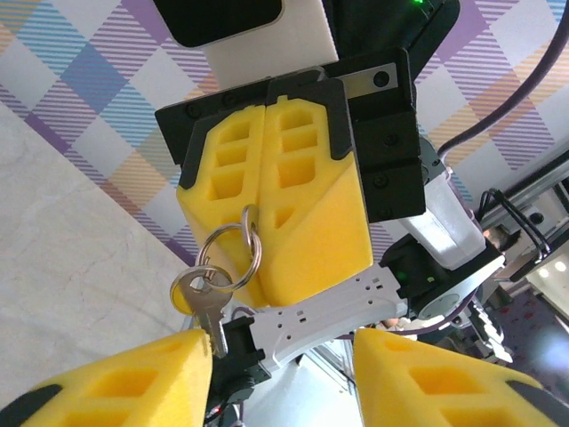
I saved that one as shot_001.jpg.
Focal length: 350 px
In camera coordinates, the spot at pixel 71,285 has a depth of 462 millimetres.
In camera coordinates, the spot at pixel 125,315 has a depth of 500 millimetres.
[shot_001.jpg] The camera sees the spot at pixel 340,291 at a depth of 444 millimetres.
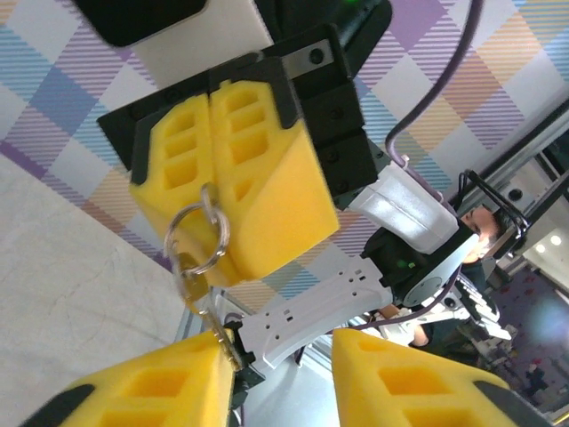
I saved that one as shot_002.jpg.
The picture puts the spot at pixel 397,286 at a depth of 418 millimetres.
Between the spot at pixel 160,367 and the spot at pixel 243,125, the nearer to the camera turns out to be the spot at pixel 160,367.
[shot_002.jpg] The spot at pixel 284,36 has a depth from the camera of 189 millimetres.
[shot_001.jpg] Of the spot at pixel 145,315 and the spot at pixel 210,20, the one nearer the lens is the spot at pixel 210,20.
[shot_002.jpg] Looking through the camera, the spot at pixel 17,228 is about 506 millimetres away.
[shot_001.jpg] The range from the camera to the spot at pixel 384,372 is 66 millimetres.
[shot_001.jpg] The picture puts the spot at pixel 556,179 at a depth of 652 millimetres.
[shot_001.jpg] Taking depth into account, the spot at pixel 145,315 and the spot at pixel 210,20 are 501 millimetres apart.
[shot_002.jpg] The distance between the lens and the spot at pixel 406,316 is 442 millimetres.
